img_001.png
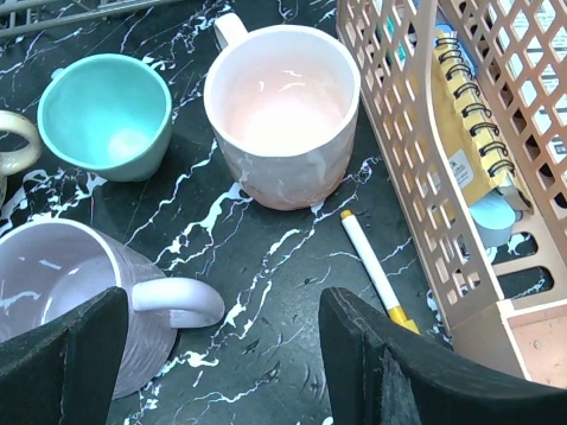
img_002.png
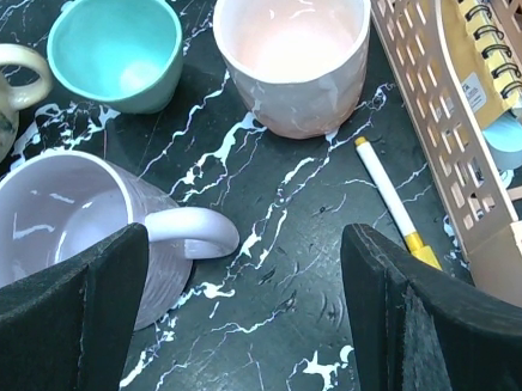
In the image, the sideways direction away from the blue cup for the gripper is right.
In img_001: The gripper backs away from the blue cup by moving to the right.
